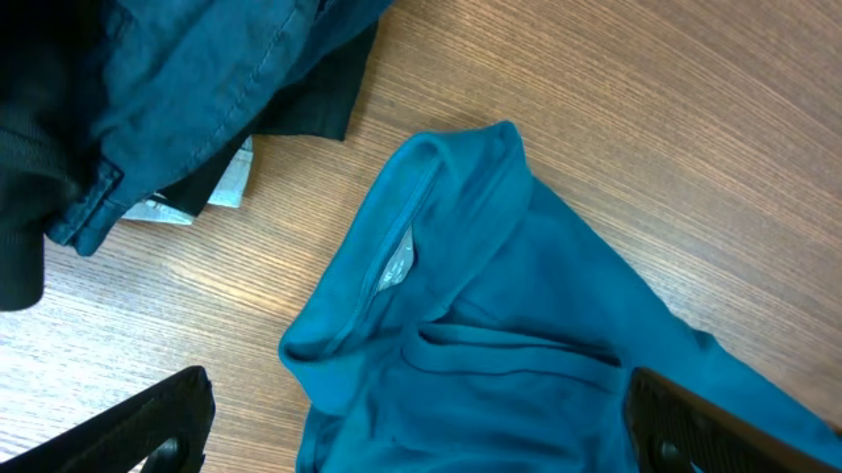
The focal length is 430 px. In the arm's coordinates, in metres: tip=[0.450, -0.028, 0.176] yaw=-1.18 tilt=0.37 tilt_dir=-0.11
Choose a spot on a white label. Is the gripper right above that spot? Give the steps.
White label: at (396, 262)
Going straight down, the gripper lands at: (368, 255)
Gap right in the image ≈ 0.017 m
Gap up in the image ≈ -0.005 m
Image right, in the arm's axes = (cos(yaw), sin(yaw)) = (cos(-1.18), sin(-1.18)) = (0.381, -0.925)
Image up, in the arm's axes = (-sin(yaw), cos(yaw)) = (0.925, 0.381)
Move = gap right · image right + gap up · image up = 0.017 · (0.381, -0.925) + (-0.005) · (0.925, 0.381) = (0.002, -0.018) m
New position = tip + move = (0.450, -0.028) + (0.002, -0.018) = (0.452, -0.046) m
Distance to move = √(0.002² + (-0.018)²) = 0.018 m
Lined up (within 0.02 m)? 0.018 < 0.02, so yes
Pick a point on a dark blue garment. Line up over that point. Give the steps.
Dark blue garment: at (198, 79)
Going straight down, the gripper lands at: (368, 255)
Gap right in the image ≈ -0.073 m
Gap up in the image ≈ 0.085 m
Image right, in the arm's axes = (cos(yaw), sin(yaw)) = (cos(-1.18), sin(-1.18)) = (0.381, -0.925)
Image up, in the arm's axes = (-sin(yaw), cos(yaw)) = (0.925, 0.381)
Move = gap right · image right + gap up · image up = -0.073 · (0.381, -0.925) + 0.085 · (0.925, 0.381) = (0.051, 0.100) m
New position = tip + move = (0.450, -0.028) + (0.051, 0.100) = (0.501, 0.072) m
Distance to move = √(0.051² + 0.100²) = 0.112 m
Lined up before the move (within 0.02 m)? 0.112 ≥ 0.02, so no
